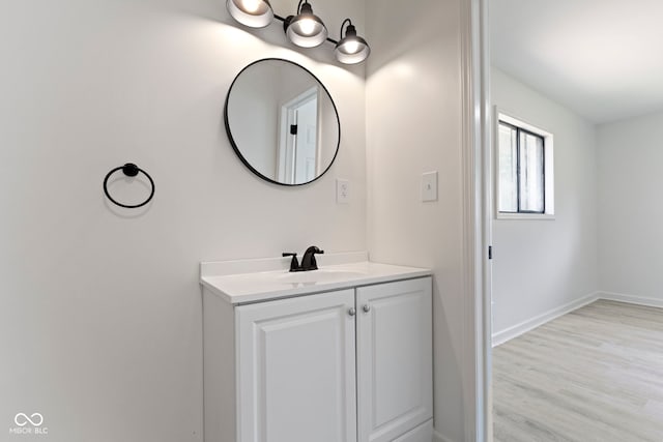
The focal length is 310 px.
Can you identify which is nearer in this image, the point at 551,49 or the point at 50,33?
the point at 50,33

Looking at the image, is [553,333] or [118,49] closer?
[118,49]

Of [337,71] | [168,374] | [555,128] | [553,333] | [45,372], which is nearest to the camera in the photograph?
[45,372]

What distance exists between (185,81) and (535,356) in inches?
118

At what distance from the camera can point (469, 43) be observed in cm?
126

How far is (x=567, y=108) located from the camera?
3.70 meters

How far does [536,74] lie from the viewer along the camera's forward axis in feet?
9.33

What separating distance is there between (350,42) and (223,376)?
159 centimetres

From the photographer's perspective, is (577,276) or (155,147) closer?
(155,147)

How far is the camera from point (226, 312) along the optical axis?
995mm

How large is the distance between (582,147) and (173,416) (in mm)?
5170

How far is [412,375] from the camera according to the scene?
1.30 m

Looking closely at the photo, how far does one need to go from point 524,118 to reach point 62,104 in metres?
3.54

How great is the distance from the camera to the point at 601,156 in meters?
4.30

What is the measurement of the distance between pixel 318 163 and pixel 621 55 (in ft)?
9.48

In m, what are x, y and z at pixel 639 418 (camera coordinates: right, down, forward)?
(1.64, 1.05, 1.63)

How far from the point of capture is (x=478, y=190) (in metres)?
1.26

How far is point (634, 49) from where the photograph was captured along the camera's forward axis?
2.46 m

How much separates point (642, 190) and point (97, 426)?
225 inches

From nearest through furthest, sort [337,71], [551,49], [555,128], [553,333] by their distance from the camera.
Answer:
[337,71] → [551,49] → [553,333] → [555,128]

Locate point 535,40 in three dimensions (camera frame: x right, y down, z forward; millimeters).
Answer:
(1553, -1375, 2328)

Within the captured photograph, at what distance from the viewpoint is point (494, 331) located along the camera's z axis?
104 inches

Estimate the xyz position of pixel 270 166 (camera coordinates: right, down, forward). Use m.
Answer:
(-0.29, -0.26, 1.46)
